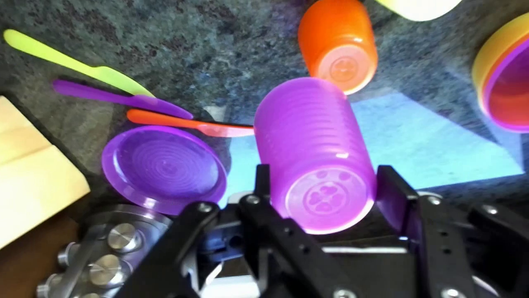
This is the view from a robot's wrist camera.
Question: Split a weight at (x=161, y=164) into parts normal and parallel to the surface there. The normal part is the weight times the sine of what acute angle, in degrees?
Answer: 89

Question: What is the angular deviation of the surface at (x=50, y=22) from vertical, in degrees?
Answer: 90

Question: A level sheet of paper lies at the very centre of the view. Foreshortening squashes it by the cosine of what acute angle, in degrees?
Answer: 42

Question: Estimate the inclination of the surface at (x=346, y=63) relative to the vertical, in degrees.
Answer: 90

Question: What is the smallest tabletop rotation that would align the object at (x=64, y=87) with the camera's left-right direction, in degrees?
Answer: 13

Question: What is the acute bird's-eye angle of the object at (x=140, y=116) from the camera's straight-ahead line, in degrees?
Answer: 83

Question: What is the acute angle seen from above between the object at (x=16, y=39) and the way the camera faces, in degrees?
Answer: 67

